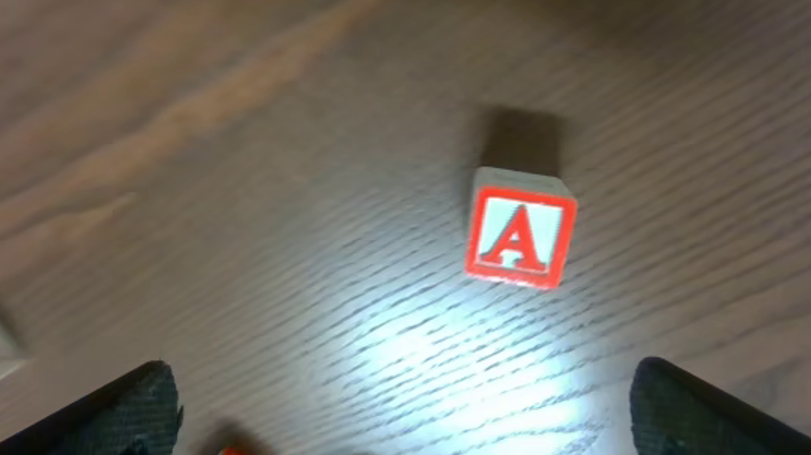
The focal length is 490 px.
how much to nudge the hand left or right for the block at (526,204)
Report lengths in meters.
Right: 0.039 m

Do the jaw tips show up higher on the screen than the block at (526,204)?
No

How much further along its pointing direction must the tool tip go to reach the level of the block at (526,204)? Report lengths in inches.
About 2.5 in

